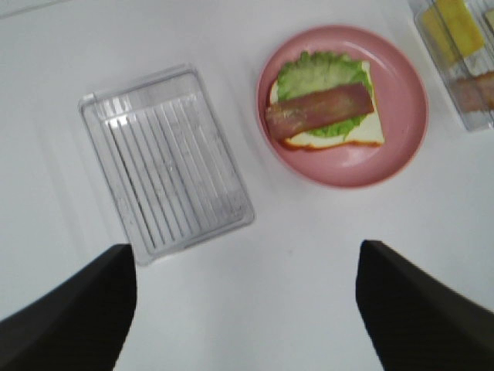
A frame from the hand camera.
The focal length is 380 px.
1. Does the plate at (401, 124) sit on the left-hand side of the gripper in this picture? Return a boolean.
False
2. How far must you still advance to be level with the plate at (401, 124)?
That'd be 36.0 cm.
